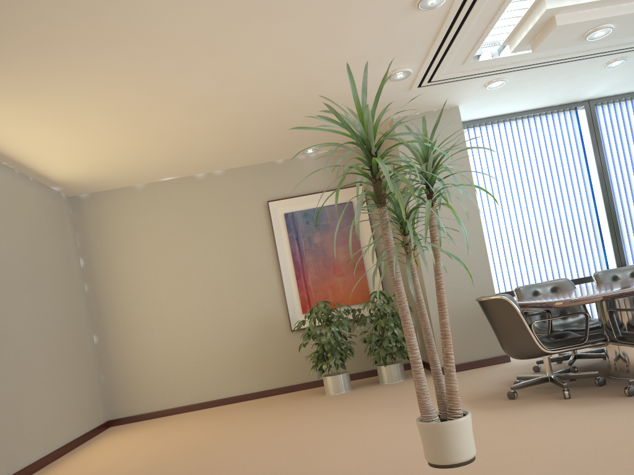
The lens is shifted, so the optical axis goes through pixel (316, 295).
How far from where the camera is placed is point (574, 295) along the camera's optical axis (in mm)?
4125

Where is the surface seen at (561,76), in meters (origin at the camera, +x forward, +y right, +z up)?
(6.03, 2.70, 2.42)

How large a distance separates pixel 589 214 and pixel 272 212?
4159 millimetres

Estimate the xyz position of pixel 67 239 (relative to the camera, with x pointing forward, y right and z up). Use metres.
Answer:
(6.82, -3.11, 0.71)

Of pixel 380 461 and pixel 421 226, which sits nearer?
pixel 380 461

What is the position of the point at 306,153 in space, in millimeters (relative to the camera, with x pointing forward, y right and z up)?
(7040, -132, 1839)

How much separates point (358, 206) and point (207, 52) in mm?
2542

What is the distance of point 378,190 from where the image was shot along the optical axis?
8.22 ft

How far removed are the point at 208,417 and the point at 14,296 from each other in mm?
2417

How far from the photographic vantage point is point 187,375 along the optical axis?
7099 mm

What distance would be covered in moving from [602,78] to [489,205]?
6.21ft

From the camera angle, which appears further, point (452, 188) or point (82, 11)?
point (452, 188)

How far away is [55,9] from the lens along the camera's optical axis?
3245 millimetres

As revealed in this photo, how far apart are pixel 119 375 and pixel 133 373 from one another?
176 mm

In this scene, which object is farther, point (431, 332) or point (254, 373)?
point (254, 373)

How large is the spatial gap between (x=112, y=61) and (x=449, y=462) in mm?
3546

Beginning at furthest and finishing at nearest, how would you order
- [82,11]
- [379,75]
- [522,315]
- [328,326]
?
1. [328,326]
2. [379,75]
3. [522,315]
4. [82,11]

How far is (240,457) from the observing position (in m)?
4.16

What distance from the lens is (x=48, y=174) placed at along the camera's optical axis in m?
6.10

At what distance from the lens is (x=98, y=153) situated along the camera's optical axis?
5.76 metres

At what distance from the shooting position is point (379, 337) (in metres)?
6.25

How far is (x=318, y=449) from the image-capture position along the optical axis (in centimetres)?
395

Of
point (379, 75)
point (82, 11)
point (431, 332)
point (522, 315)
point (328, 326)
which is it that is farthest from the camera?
point (328, 326)
